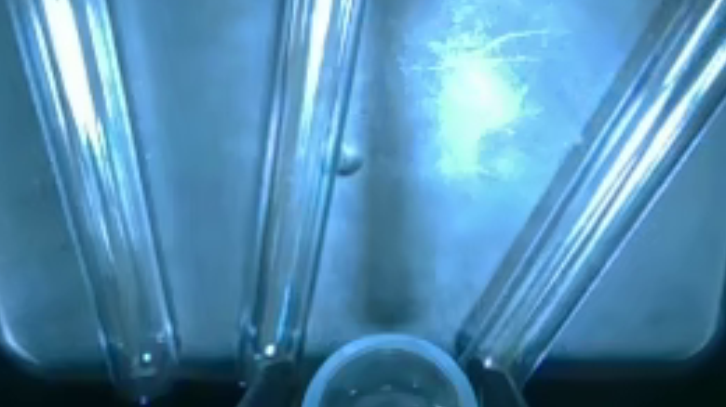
(1) how far away is pixel [356, 171] from the camera in this shot
A: 3.7 inches B: 7.3 inches
Solution: B
(2) what depth is pixel [90, 196] at
A: 14.9 inches B: 7.6 inches
Solution: B
(3) Guess how far pixel [671, 82] is from the lens.
A: 6.8 inches B: 3.3 inches
Solution: A
(4) Please determine how far apart pixel [674, 93] and pixel [90, 196] are.
A: 2.4 inches B: 17.5 inches C: 9.1 inches D: 4.7 inches
Solution: D
(5) Roughly how far is pixel [400, 282] from pixel [671, 82] in the actual scene?
A: 13.7 inches B: 8.0 inches C: 4.7 inches D: 2.8 inches
Solution: D
(6) Am I right that pixel [400, 282] is closer to the camera than pixel [492, 68], or not?
A: Yes B: No
Solution: B
(7) Find the depth of pixel [699, 118].
A: 6.9 inches B: 3.3 inches
Solution: A
